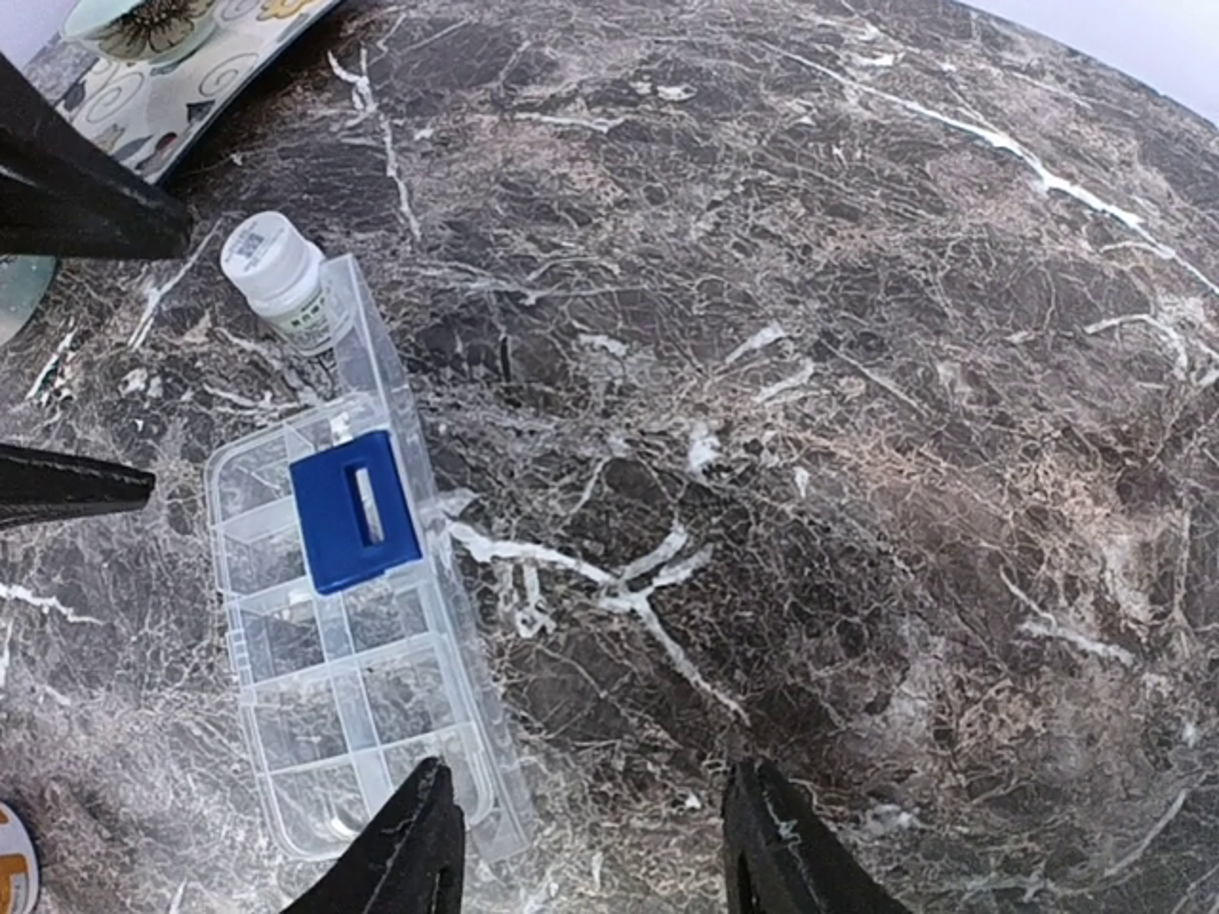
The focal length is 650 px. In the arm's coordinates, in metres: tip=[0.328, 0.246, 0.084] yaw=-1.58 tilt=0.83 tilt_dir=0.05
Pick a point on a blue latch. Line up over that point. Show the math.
Blue latch: pixel (357, 532)
Spot straight below the gripper: (614, 757)
Gap right in the picture ≈ -0.038 m
Gap up in the picture ≈ 0.042 m
Picture right, in the arm's axes = (cos(yaw), sin(yaw)) = (cos(-1.58), sin(-1.58)) = (-0.009, -1.000)
Picture up, in the arm's axes = (-sin(yaw), cos(yaw)) = (1.000, -0.009)
Move = gap right * picture right + gap up * picture up = -0.038 * (-0.009, -1.000) + 0.042 * (1.000, -0.009) = (0.042, 0.038) m
New position = tip + move = (0.328, 0.246) + (0.042, 0.038) = (0.370, 0.284) m
Distance to move = sqrt(0.042^2 + 0.038^2) = 0.057 m
Lined up already (within 0.02 m)? 0.057 >= 0.02, so no
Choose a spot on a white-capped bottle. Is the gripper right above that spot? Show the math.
White-capped bottle: pixel (269, 258)
Spot straight below the gripper: (614, 757)
Gap right in the picture ≈ -0.096 m
Gap up in the picture ≈ 0.133 m
Picture right, in the arm's axes = (cos(yaw), sin(yaw)) = (cos(-1.58), sin(-1.58)) = (-0.009, -1.000)
Picture up, in the arm's axes = (-sin(yaw), cos(yaw)) = (1.000, -0.009)
Move = gap right * picture right + gap up * picture up = -0.096 * (-0.009, -1.000) + 0.133 * (1.000, -0.009) = (0.134, 0.095) m
New position = tip + move = (0.328, 0.246) + (0.134, 0.095) = (0.462, 0.341) m
Distance to move = sqrt(0.134^2 + 0.095^2) = 0.164 m
Lined up (within 0.02 m)? 0.164 >= 0.02, so no
